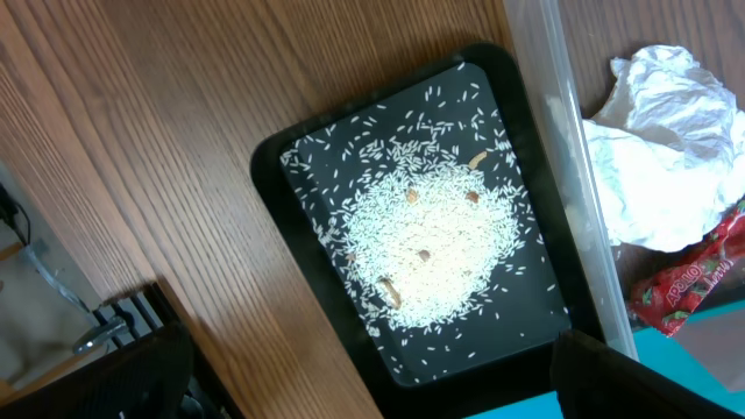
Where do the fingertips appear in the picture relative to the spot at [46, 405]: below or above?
above

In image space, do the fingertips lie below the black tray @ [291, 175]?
yes

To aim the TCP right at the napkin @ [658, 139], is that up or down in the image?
up

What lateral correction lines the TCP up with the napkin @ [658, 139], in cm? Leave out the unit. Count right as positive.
17.1

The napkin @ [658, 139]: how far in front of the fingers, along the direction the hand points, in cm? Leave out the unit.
15.1

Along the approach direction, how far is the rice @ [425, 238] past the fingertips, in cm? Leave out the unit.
19.5

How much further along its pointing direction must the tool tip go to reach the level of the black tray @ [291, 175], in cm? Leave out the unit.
20.9

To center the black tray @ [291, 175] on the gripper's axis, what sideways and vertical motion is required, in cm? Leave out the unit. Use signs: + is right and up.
[-6.5, -3.4]

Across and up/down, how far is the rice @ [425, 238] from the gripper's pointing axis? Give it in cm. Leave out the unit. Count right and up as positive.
[4.2, -8.3]

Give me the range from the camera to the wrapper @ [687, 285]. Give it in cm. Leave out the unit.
26.6

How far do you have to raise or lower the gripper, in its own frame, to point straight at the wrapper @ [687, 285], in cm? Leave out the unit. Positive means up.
-9.3

